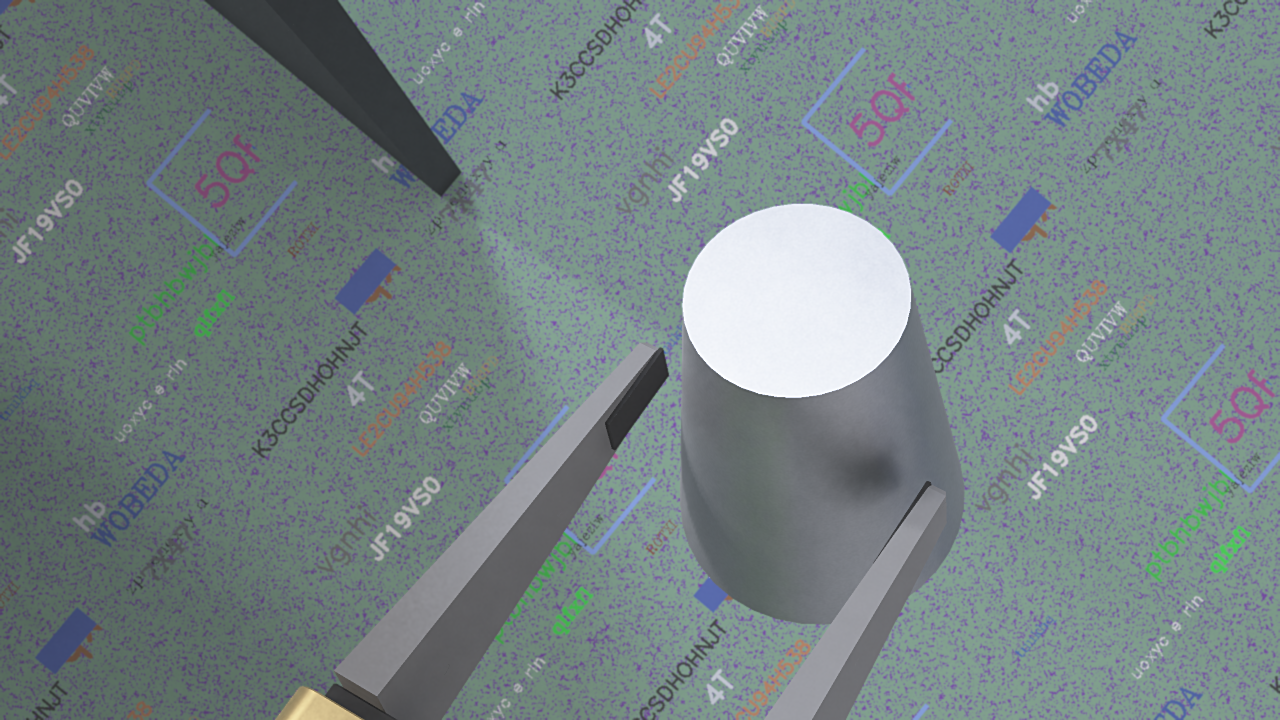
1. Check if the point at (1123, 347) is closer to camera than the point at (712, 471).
no
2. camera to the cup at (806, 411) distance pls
Estimated at 54.4 centimeters.
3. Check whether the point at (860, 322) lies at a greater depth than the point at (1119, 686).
no
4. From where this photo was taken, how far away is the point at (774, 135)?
Around 149.3 centimeters.
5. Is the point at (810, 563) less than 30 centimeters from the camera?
no
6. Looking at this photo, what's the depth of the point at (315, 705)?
54.6 centimeters.
